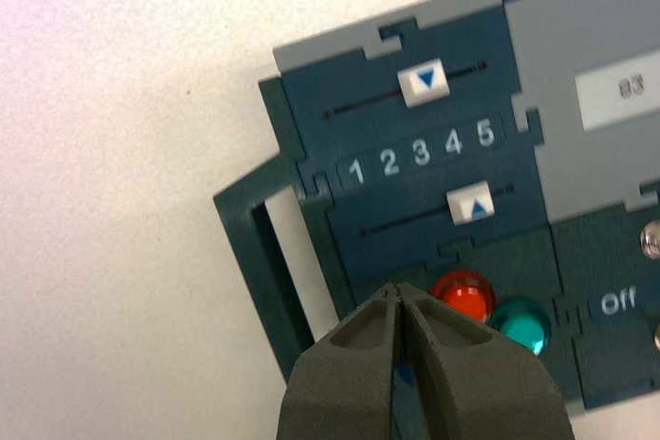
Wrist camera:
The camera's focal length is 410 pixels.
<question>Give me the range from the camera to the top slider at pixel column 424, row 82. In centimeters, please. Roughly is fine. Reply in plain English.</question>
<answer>Looking through the camera, the top slider at pixel column 424, row 82 is about 16 centimeters away.</answer>
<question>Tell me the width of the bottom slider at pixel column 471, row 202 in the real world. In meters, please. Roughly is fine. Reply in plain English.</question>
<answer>To grasp the bottom slider at pixel column 471, row 202, the gripper must open about 0.02 meters.</answer>
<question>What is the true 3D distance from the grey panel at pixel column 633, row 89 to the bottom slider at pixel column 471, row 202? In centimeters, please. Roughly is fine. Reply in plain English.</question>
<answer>The 3D distance between the grey panel at pixel column 633, row 89 and the bottom slider at pixel column 471, row 202 comes to 9 centimeters.</answer>
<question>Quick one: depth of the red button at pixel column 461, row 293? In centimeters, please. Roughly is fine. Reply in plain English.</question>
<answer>The distance from the camera to the red button at pixel column 461, row 293 is 19 centimeters.</answer>
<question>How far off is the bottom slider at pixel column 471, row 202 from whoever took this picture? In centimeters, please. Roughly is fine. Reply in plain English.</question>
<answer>Relative to the camera, the bottom slider at pixel column 471, row 202 sits at a depth of 18 centimeters.</answer>
